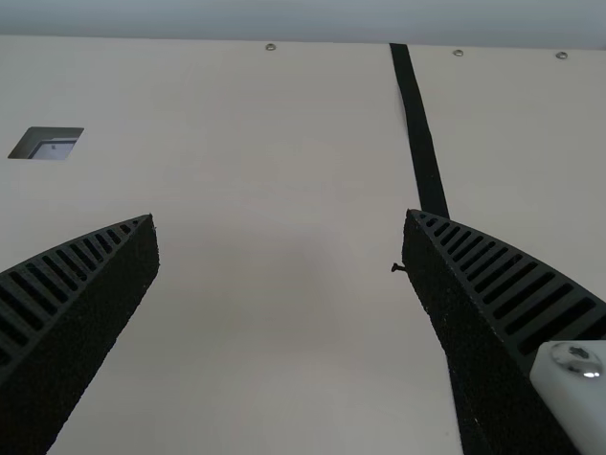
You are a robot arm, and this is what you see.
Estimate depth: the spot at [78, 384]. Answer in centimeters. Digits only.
8.1

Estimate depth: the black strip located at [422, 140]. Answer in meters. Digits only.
0.408

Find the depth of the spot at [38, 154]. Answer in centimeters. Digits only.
39.3

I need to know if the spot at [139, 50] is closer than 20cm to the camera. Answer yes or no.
No

